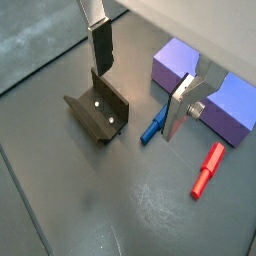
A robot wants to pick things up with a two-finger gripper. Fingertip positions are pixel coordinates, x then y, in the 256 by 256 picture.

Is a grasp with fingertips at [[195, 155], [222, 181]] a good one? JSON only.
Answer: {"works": true}

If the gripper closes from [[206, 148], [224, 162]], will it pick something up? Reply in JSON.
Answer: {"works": true}

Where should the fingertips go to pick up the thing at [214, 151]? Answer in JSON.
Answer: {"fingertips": [[196, 161], [217, 181]]}

